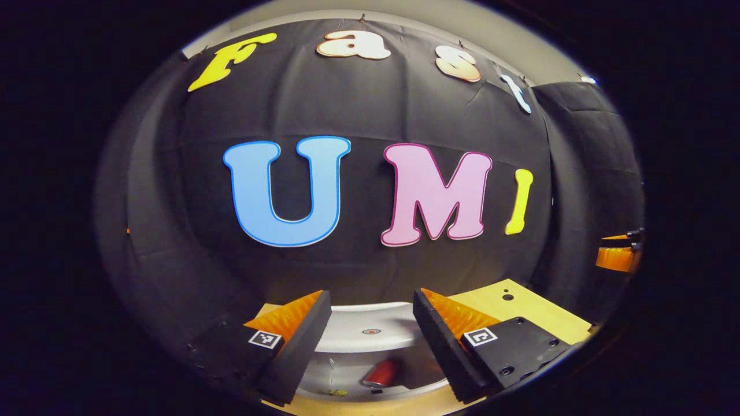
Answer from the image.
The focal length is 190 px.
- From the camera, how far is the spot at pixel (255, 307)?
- About 516 mm
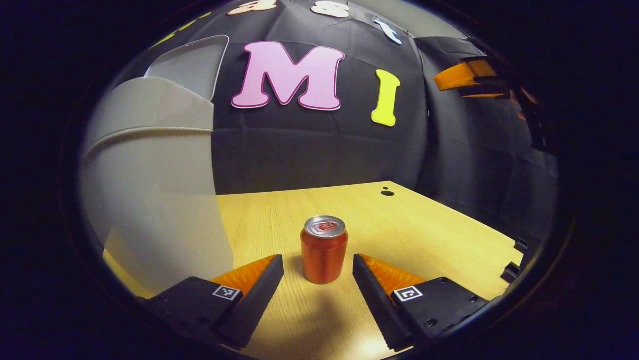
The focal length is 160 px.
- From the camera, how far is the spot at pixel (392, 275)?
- About 93 mm
